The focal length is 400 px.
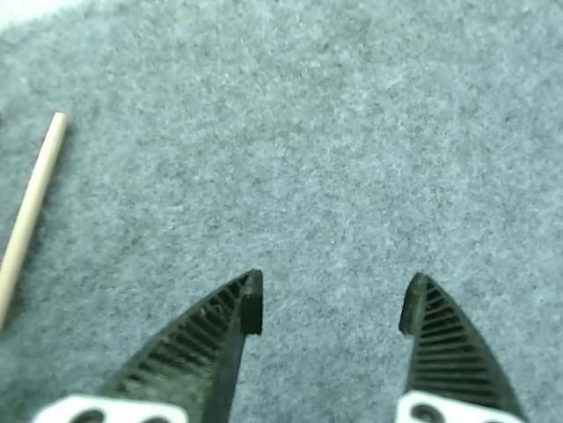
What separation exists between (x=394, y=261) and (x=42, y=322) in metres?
0.12

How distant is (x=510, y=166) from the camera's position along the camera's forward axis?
0.17 metres

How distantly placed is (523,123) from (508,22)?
0.175 feet

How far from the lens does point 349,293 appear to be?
149 millimetres

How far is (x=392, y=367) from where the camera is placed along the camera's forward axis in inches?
5.70

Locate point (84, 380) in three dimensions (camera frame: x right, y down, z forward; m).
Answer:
(-0.067, 0.055, 0.129)

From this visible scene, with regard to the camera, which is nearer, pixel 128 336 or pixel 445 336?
pixel 445 336

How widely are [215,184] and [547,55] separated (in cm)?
17.1

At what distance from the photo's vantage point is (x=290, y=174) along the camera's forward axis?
0.511 feet

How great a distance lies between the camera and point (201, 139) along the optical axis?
0.502 ft

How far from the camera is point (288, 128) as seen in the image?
16.0 centimetres

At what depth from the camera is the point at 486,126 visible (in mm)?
177

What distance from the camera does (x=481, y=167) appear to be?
0.17 m

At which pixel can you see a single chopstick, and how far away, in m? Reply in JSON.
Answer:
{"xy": [31, 212], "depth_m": 0.134}

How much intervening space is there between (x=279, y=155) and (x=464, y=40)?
4.21 inches

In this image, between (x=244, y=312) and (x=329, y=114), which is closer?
(x=244, y=312)

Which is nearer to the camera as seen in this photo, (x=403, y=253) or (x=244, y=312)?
(x=244, y=312)

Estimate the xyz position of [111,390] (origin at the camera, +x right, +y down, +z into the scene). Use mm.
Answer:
(-35, 34, 76)
